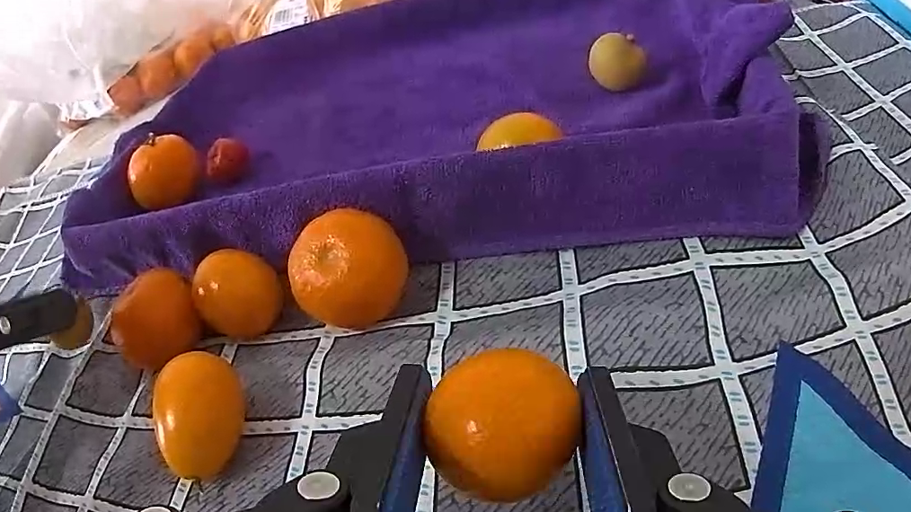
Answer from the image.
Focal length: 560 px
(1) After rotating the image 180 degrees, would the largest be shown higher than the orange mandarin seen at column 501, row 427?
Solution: no
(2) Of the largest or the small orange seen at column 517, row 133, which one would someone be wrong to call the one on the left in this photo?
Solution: the small orange
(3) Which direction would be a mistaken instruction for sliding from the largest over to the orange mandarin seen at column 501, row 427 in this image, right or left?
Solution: left
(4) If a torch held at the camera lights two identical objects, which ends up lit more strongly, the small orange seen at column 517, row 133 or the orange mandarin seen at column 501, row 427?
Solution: the orange mandarin
